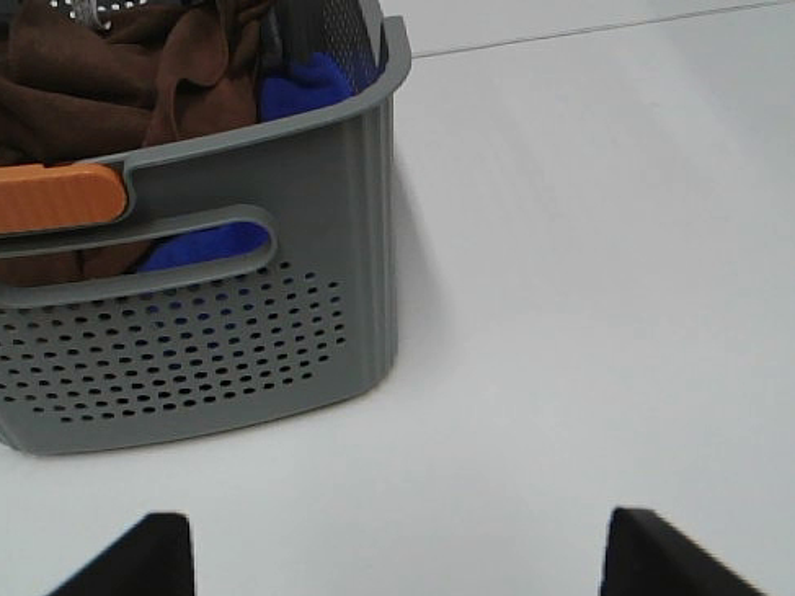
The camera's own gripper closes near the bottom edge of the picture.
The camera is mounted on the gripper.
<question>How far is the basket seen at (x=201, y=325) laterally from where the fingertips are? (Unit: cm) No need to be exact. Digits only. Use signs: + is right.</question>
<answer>-9</answer>
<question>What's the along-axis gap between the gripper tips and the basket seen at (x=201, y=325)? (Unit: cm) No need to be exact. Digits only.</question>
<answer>25</answer>
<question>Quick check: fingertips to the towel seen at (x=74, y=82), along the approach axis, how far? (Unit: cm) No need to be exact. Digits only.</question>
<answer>38</answer>
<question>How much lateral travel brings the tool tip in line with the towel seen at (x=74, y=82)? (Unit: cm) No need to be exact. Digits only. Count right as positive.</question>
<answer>-17</answer>
